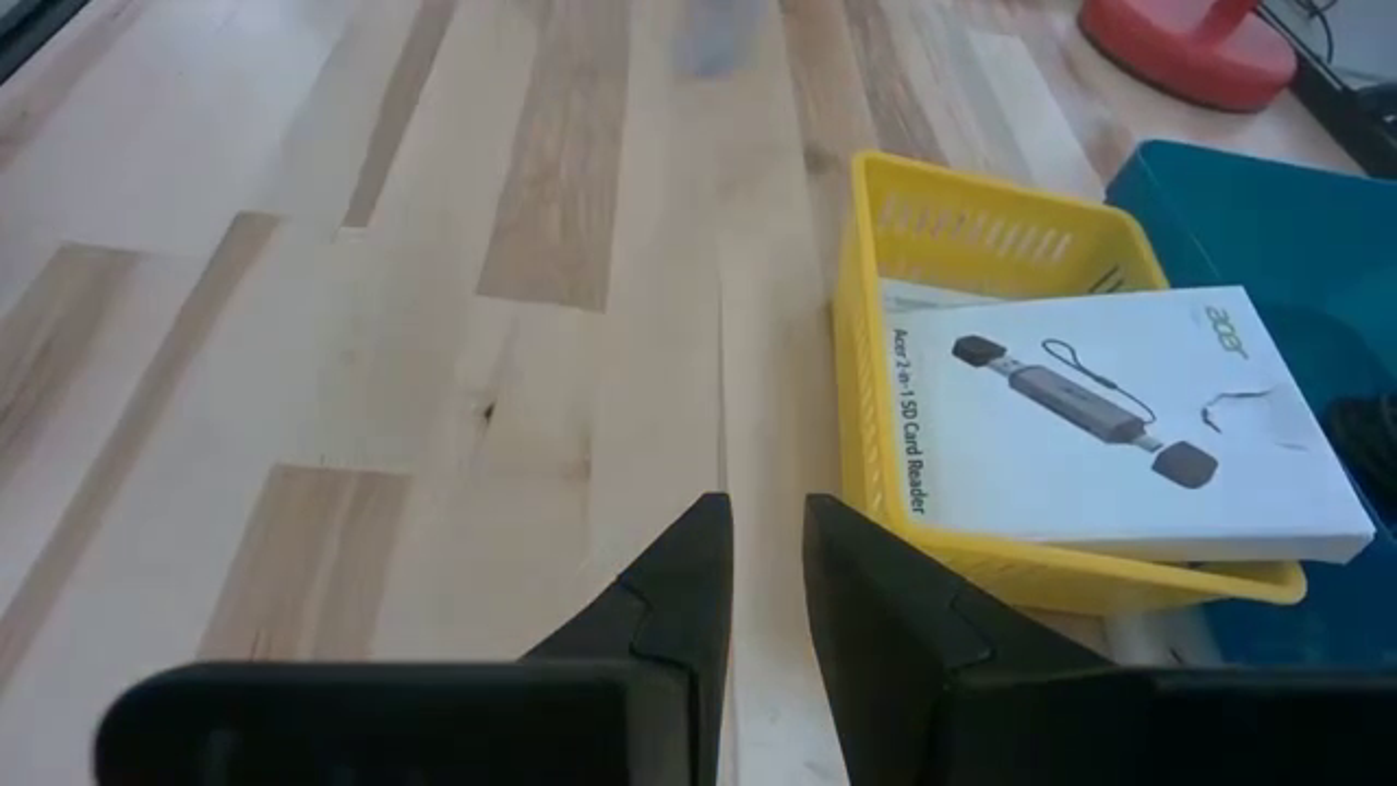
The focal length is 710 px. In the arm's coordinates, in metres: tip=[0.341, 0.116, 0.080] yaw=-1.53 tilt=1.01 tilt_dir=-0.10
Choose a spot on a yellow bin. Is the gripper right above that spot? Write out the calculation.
Yellow bin: at (952, 230)
Where the gripper would land: (660, 689)
Offset right in the image ≈ 0.098 m
Offset up in the image ≈ 0.160 m
Image right, in the arm's axes = (cos(yaw), sin(yaw)) = (cos(-1.53), sin(-1.53)) = (0.041, -0.999)
Image up, in the arm's axes = (-sin(yaw), cos(yaw)) = (0.999, 0.041)
Move = offset right × image right + offset up × image up = 0.098 × (0.041, -0.999) + 0.160 × (0.999, 0.041) = (0.164, -0.091) m
Goal = tip + move = (0.341, 0.116) + (0.164, -0.091) = (0.505, 0.025) m
Length of the move = √(0.164² + (-0.091)²) = 0.188 m
Lined up (within 0.02 m)? 0.188 ≥ 0.02, so no
